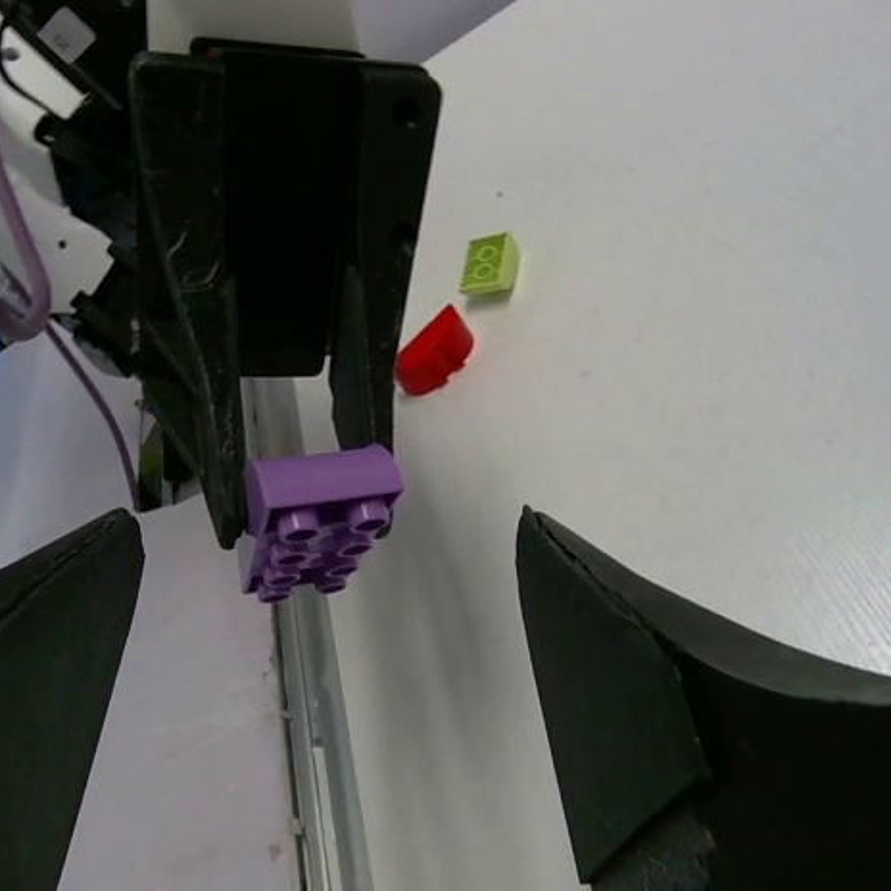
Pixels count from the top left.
Query: In the camera view, does sliding the purple brick at (319,507) toward the small lime-green plastic brick at (490,267) mean moving it right or left?
Result: Right
Query: From the camera's view, which way should the purple brick at (319,507) be slid if it is meant to get closer to the small lime-green plastic brick at (490,267) sideways: left or right?
Result: Right
